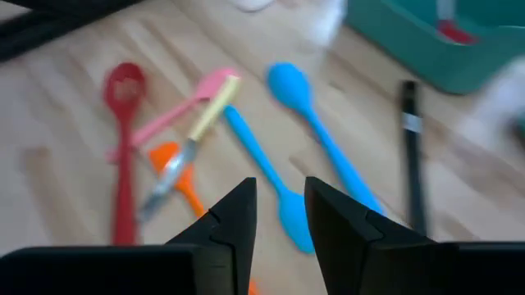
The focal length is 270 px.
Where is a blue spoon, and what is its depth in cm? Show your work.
Pixel: (289, 85)
Endpoints: (274, 65), (373, 194)
Size in the image = sqrt((373 - 274)**2 + (194 - 65)**2) = 163 px
True size ~ 21.8 cm
Depth = focal length * true size / size in the image = 270 * 21.8 / 163 = 36.1 cm
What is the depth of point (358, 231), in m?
0.065
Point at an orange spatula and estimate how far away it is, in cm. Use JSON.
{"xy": [162, 152], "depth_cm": 32.9}
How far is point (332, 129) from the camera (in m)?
0.347
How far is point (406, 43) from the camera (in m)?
0.354
